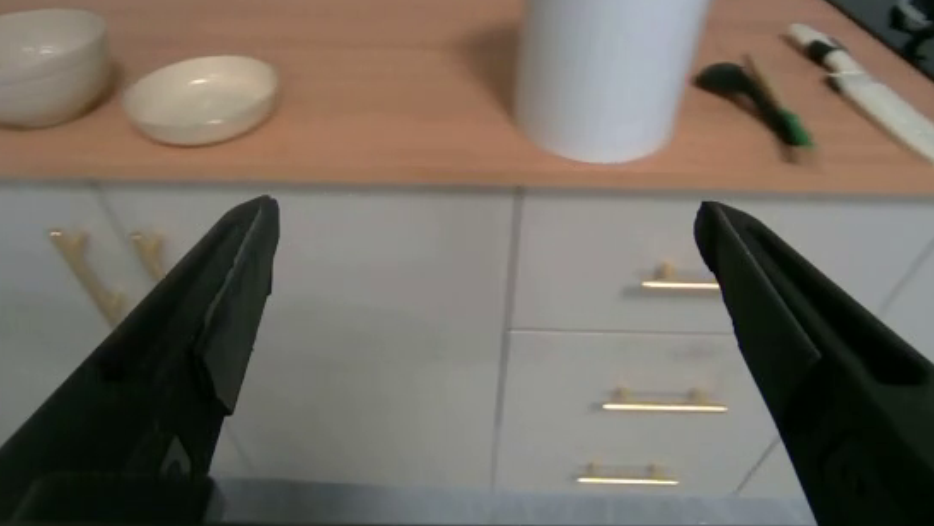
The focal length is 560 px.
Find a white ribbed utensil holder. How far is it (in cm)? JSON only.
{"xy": [615, 28], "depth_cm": 37.7}
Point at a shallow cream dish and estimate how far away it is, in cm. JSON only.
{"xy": [200, 98], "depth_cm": 53.3}
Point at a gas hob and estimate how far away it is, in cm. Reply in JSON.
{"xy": [922, 9], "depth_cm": 66.7}
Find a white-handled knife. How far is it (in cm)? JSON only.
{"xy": [871, 89], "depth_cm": 52.8}
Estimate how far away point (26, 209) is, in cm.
50.7
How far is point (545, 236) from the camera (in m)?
0.511
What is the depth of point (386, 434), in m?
0.800
